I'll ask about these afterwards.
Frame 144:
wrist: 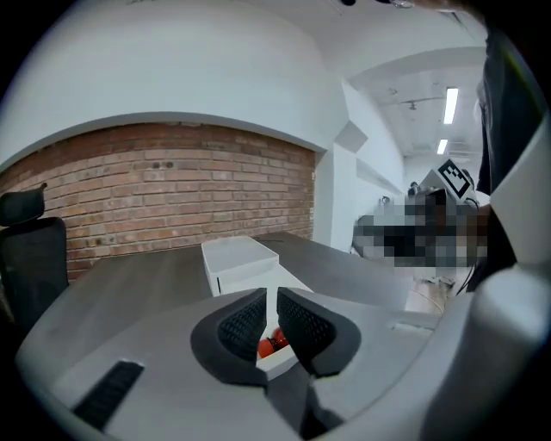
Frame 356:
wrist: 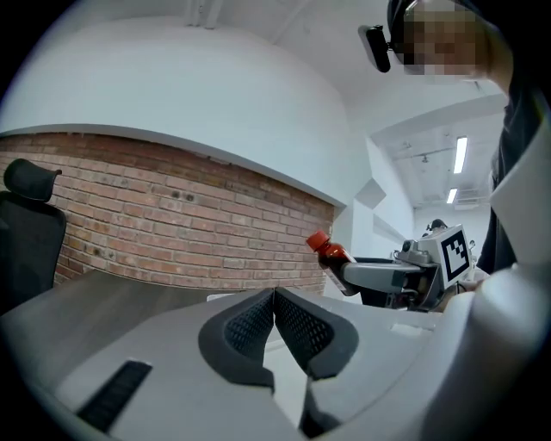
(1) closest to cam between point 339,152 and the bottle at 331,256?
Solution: bottle at 331,256
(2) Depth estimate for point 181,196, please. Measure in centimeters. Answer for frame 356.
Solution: 56.9
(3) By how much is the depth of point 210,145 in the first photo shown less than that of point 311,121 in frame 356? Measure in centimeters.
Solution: 21.0
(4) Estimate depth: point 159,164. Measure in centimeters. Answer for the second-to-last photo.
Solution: 51.6
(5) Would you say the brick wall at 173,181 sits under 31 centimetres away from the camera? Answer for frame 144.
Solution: no
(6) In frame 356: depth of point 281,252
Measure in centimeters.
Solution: 84.2
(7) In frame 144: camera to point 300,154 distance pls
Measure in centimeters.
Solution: 99.9
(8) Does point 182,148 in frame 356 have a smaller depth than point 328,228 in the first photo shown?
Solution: yes
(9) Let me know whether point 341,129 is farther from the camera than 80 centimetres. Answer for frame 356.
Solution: yes
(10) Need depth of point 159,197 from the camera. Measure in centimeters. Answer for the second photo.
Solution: 51.5
